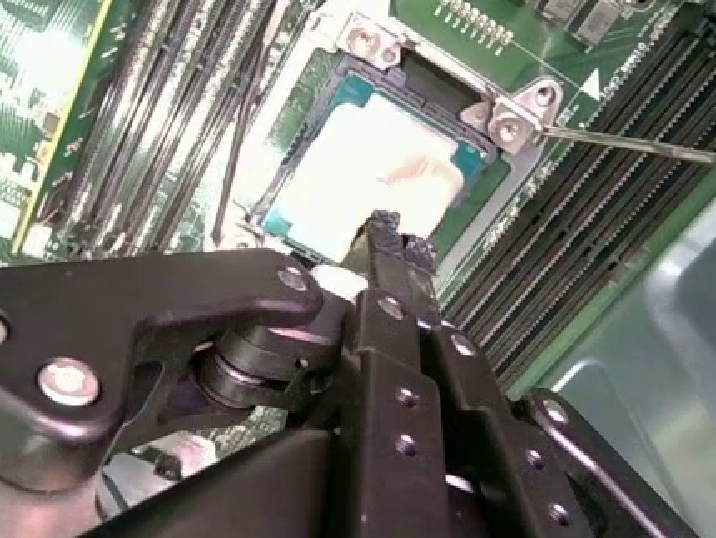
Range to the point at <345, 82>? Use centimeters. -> 17.9 cm
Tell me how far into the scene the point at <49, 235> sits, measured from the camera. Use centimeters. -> 18.8 cm
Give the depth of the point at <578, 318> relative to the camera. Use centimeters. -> 22.0 cm
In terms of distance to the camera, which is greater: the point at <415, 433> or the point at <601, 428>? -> the point at <601, 428>
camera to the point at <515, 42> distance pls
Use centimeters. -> 18.0 cm
